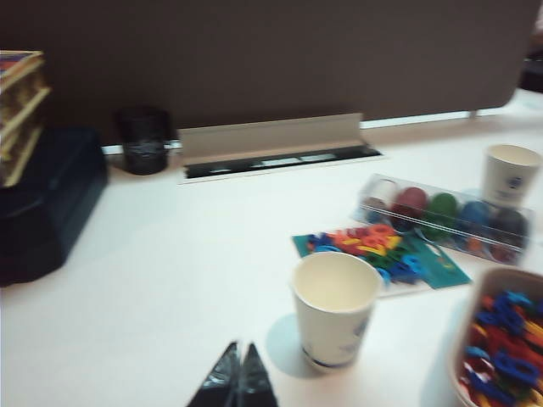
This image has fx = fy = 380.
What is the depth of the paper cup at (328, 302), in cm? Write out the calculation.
Real span ~ 9.6 cm
Endpoints: (308, 358), (346, 255)
Span in the image = sqrt((346 - 308)**2 + (358 - 255)**2) = 110 px
Distance from the camera = focal length * real span / span in the image = 380 * 9.6 / 110 = 33.2 cm
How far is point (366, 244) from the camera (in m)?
0.480
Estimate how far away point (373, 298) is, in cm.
29.9
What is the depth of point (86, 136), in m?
0.573
